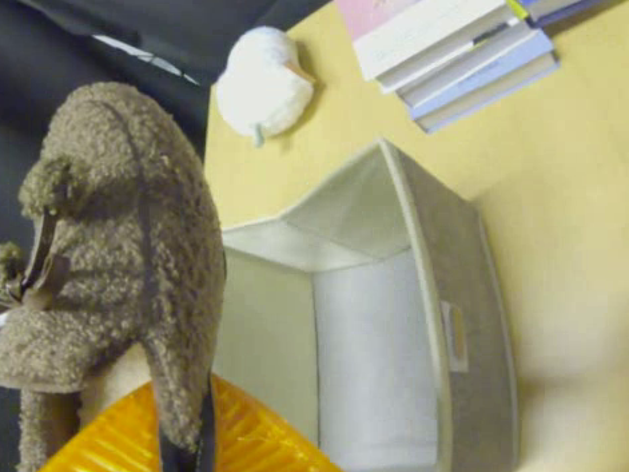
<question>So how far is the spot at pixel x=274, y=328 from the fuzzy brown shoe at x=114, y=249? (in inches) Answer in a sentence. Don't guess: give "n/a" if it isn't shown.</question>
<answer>As the crow flies, the spot at pixel x=274, y=328 to the fuzzy brown shoe at x=114, y=249 is 11.4 inches.</answer>
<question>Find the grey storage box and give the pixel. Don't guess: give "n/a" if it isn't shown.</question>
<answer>x=461, y=316</answer>
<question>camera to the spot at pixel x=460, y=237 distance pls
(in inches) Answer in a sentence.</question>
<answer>From the viewpoint of this photo, the spot at pixel x=460, y=237 is 10.9 inches away.</answer>
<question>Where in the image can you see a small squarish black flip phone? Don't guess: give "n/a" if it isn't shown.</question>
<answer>n/a</answer>
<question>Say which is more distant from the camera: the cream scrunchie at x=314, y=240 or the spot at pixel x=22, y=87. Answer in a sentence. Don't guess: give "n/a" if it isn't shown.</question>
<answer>n/a</answer>
